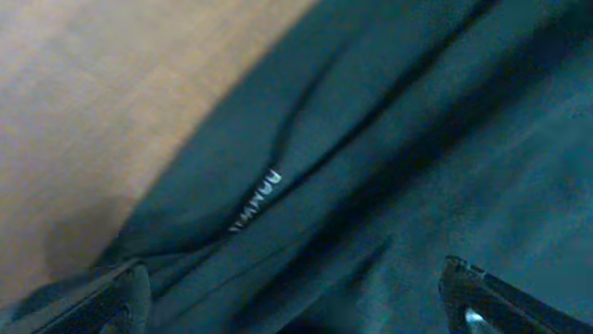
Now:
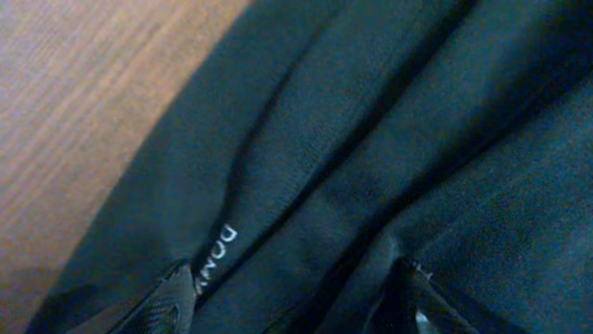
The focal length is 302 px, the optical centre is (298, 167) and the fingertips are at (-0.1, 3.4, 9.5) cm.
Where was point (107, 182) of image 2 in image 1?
[181, 137]
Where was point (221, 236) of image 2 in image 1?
[268, 178]
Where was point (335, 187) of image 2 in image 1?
[351, 152]
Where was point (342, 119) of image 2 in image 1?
[361, 104]
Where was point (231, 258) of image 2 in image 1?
[275, 193]
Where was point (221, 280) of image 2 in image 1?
[264, 208]
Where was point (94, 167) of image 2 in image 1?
[171, 125]
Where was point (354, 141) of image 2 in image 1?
[367, 120]
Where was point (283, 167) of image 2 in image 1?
[316, 136]
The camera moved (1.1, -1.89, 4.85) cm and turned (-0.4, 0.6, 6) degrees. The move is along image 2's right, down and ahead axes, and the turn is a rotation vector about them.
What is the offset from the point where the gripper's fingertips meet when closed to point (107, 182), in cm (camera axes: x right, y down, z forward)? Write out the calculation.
Match in image 1: (181, 137)
Lens distortion: small
Without the rotation = (181, 137) rotated by (0.4, -0.6, -6) degrees = (175, 147)
Disparity in x = 175 - 107 = 68 px
Pixels from centre = 175 - 298 = -123 px
Depth = (focal length * move right - pixels from centre * move ahead) / disparity = (302 * 1.1 - (-123) * 4.85) / 68 = (332.2 - (-596.55)) / 68 = 928.75 / 68 = 13.7 cm
Right of the camera = (x - centre x) * depth / focal length = (107 - 298) * 13.7 / 302 = -8.7 cm
Down from the camera = (y - centre y) * depth / focal length = (182 - 167) * 13.7 / 302 = 0.7 cm
Offset = (right, down, depth) - fingertips = (-8.7, 0.7, 13.7) - (-0.1, 3.4, 9.5) = (-8.6, -2.7, 4.2) cm
Between the fingers? no
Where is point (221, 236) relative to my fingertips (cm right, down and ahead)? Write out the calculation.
Match in image 1: (268, 178)
Lens distortion: small
Without the rotation = (268, 178) rotated by (0.4, -0.6, -6) degrees = (266, 179)
Disparity in y = 179 - 236 = -57 px
Pixels from centre = 179 - 167 = 12 px
Depth = (focal length * move down - pixels from centre * move ahead) / disparity = (302 * (-1.89) - 12 * 4.85) / (-57) = (-570.78 - 58.2) / (-57) = -628.98 / (-57) = 11.0 cm
Right of the camera = (x - centre x) * depth / focal length = (221 - 298) * 11.0 / 302 = -2.8 cm
Down from the camera = (y - centre y) * depth / focal length = (236 - 167) * 11.0 / 302 = 2.5 cm
Offset = (right, down, depth) - fingertips = (-2.8, 2.5, 11.0) - (-0.1, 3.4, 9.5) = (-2.7, -0.9, 1.5) cm
Between the fingers? no
